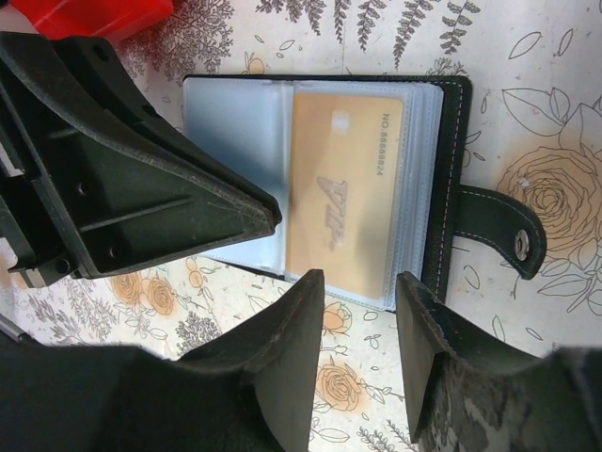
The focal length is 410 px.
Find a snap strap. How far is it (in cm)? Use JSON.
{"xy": [504, 235], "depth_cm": 16.0}
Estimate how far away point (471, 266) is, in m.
0.170
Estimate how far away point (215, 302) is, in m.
0.253
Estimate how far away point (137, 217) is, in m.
0.176
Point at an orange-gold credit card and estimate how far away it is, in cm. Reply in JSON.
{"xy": [344, 198], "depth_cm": 17.9}
